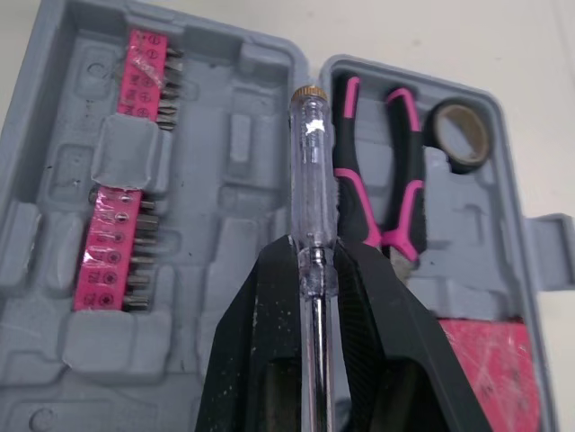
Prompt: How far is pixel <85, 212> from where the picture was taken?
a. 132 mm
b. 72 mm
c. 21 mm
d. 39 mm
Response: a

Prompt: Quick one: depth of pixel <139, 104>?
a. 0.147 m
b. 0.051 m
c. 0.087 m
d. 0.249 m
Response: a

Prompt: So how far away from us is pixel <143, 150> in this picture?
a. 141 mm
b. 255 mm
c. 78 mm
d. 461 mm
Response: a

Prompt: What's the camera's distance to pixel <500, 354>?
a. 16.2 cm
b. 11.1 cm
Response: a

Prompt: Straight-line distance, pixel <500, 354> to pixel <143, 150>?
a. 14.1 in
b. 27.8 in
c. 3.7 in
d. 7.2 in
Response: d

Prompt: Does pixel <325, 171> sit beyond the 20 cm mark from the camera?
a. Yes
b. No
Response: b

